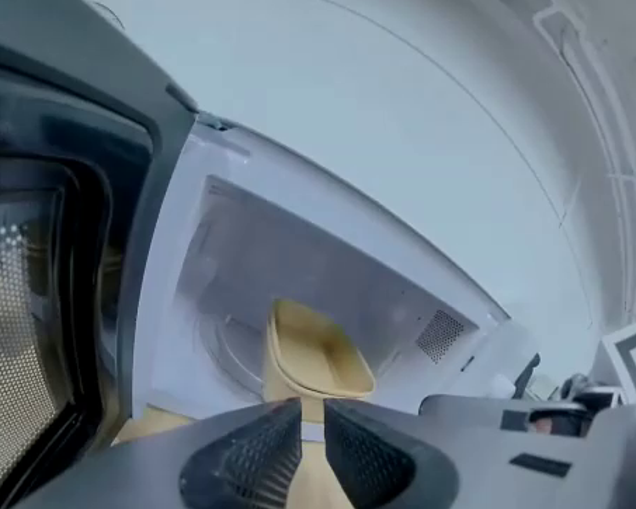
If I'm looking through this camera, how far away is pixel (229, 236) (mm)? approx. 374 millimetres
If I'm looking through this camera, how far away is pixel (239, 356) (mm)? approx. 233 millimetres
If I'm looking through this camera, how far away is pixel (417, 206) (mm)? approx. 149 millimetres
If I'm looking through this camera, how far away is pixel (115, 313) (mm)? approx. 93 millimetres
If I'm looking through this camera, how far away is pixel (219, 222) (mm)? approx. 344 millimetres
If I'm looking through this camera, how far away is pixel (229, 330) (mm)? approx. 274 millimetres
